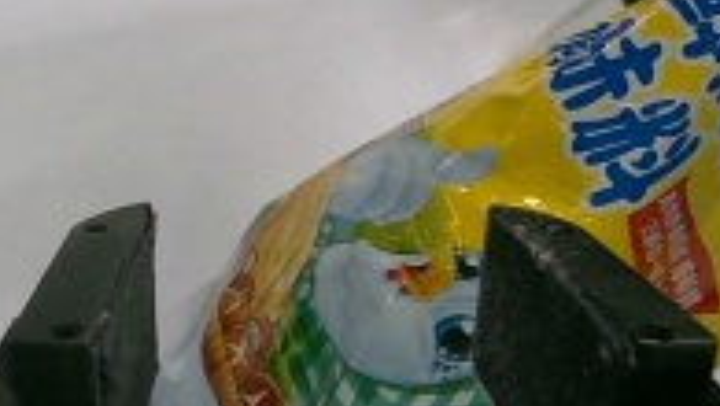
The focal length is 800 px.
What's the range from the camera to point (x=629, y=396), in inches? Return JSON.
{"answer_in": 3.0}

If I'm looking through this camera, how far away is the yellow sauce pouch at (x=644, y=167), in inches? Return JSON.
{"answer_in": 6.0}

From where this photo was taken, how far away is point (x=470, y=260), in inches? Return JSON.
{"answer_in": 6.1}

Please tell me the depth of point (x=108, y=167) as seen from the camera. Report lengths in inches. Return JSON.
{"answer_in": 8.9}

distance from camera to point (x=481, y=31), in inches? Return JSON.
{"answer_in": 15.1}

